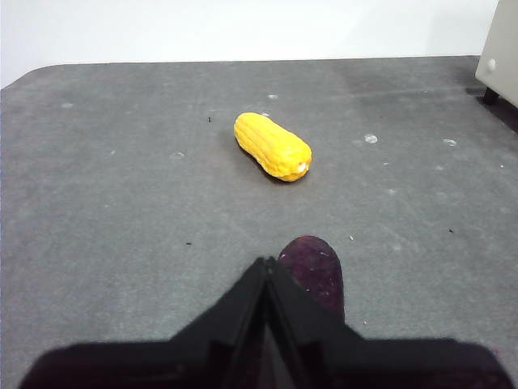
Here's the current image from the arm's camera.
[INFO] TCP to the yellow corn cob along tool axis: 239 millimeters
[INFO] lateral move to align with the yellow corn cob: right: 17 millimeters
